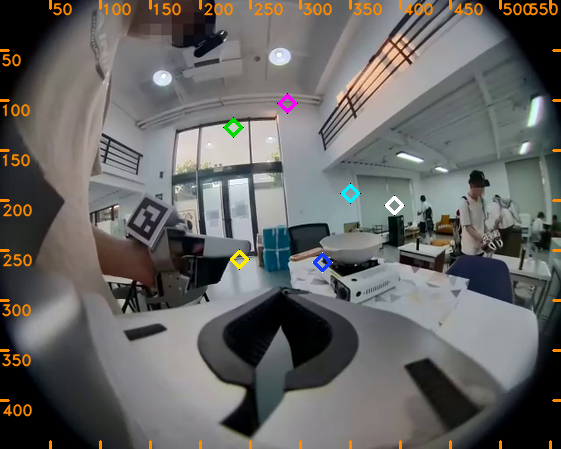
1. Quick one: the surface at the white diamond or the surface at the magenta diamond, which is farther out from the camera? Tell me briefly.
The surface at the white diamond, it's more distant.
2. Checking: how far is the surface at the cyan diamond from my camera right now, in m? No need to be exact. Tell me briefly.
About 4.0 metres.
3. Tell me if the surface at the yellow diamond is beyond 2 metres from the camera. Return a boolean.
true
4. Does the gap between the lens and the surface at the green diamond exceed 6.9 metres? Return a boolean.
false
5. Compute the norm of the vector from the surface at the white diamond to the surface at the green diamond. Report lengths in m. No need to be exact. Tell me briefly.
I get 6.5 metres.
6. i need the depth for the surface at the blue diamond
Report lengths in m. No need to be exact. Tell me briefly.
0.7 metres.
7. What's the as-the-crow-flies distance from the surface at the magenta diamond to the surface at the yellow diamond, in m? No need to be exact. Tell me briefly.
Estimated: 5.4 metres.
